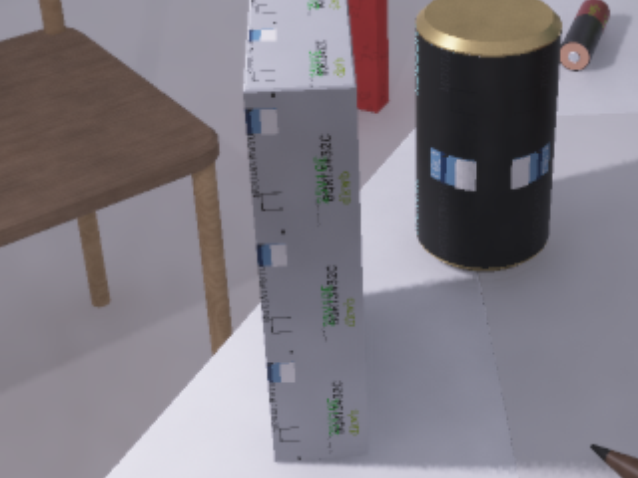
* **lens-to-point x=136, y=335 distance:** 1.9 m
* **viewer distance to point x=234, y=60:** 2.6 m
* **closest to lens, point x=14, y=313 or point x=487, y=184:** point x=487, y=184
* **d(point x=126, y=359, point x=234, y=60):** 1.0 m
* **farther item, point x=126, y=359 vs point x=314, y=144:** point x=126, y=359
* **viewer distance to point x=136, y=463:** 0.5 m
